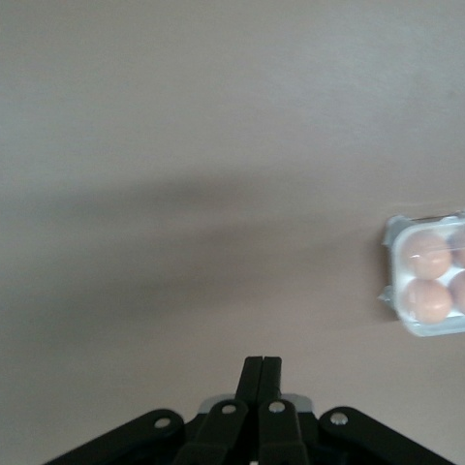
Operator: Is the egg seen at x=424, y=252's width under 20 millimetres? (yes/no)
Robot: No
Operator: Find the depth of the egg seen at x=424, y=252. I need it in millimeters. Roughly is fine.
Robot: 328 millimetres
